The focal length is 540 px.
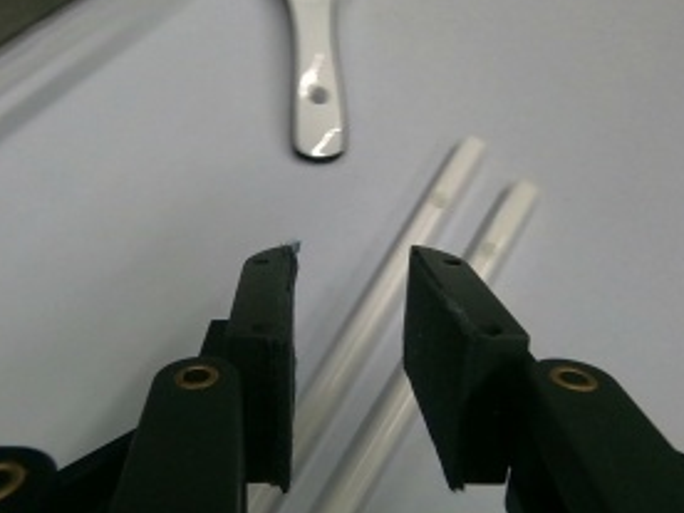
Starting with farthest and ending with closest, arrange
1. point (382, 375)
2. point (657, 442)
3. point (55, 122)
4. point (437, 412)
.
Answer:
point (55, 122), point (382, 375), point (437, 412), point (657, 442)

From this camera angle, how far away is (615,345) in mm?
162

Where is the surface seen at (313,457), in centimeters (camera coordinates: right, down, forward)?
(-0.7, 5.1, 13.6)

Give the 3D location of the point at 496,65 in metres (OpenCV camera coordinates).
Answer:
(0.059, -0.074, 0.212)

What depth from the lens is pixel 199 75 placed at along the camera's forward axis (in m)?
0.191

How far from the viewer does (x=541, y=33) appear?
225 mm

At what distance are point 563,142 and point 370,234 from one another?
0.083 m

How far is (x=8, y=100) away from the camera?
175 mm

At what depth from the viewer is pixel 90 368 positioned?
0.139 m

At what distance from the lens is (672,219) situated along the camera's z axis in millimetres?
187

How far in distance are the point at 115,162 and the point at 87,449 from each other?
8.9 cm

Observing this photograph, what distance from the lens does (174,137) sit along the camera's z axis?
0.177 meters

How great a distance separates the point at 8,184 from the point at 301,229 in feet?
0.303

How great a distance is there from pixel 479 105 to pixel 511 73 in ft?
0.076

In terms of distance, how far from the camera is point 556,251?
0.575 ft

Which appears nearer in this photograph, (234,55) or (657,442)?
(657,442)

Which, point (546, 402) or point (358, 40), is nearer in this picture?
point (546, 402)

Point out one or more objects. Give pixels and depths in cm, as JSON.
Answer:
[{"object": "white spoon", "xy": [318, 87], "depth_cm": 18.9}]
